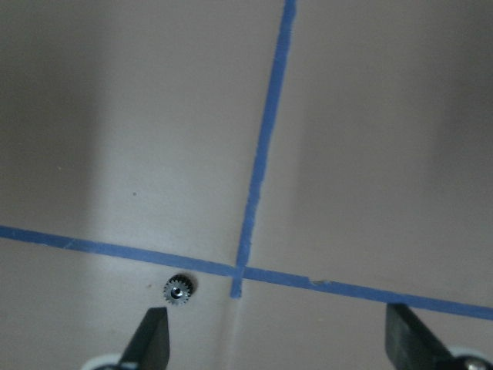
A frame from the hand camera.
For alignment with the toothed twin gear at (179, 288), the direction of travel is left.
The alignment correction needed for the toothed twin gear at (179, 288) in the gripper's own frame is 7 cm left and 3 cm down.
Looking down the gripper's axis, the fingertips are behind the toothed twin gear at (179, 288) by 12 cm.
